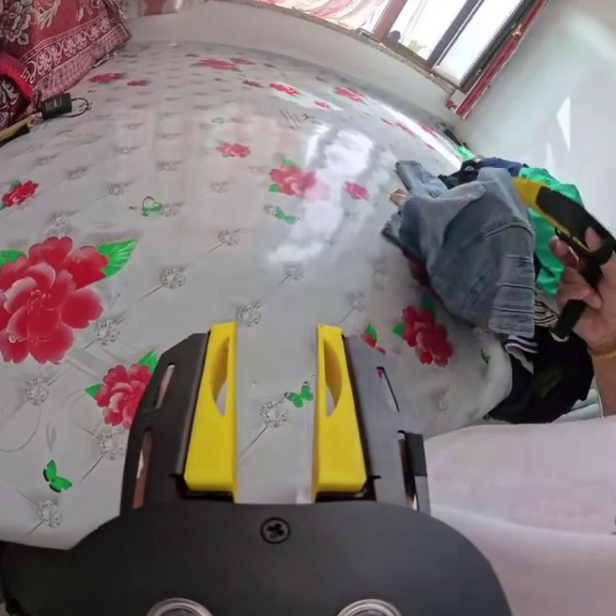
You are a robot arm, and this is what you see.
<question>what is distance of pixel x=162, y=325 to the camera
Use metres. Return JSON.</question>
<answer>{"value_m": 0.39}</answer>
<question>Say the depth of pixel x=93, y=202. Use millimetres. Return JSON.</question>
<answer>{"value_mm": 436}</answer>
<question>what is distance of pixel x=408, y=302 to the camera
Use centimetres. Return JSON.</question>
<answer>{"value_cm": 65}</answer>
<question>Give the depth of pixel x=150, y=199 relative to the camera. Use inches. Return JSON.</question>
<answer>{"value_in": 20}</answer>
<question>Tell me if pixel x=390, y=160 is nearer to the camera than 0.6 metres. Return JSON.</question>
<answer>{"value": false}</answer>
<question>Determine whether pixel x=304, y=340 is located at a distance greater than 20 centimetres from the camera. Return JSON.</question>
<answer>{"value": true}</answer>
